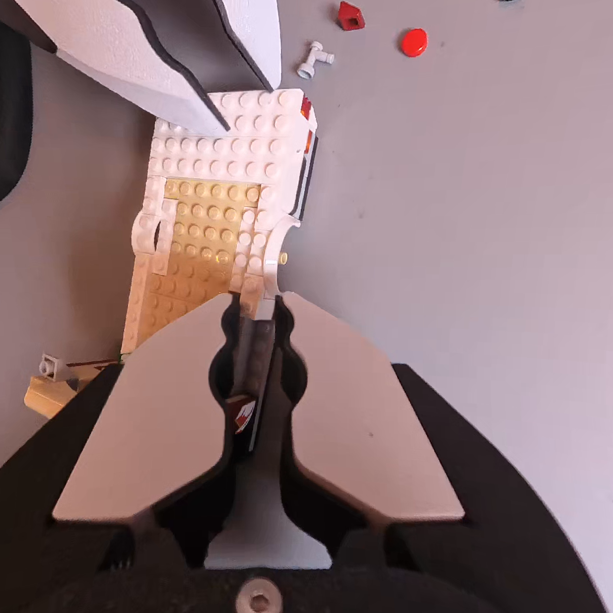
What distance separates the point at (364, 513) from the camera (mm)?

The point at (364, 513) sits about 64 mm away.

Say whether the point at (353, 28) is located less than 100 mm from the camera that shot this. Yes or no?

no

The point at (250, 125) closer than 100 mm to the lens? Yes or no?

no

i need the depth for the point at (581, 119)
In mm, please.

Approximately 131 mm.

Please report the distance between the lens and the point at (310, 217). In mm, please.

Roughly 162 mm from the viewpoint.

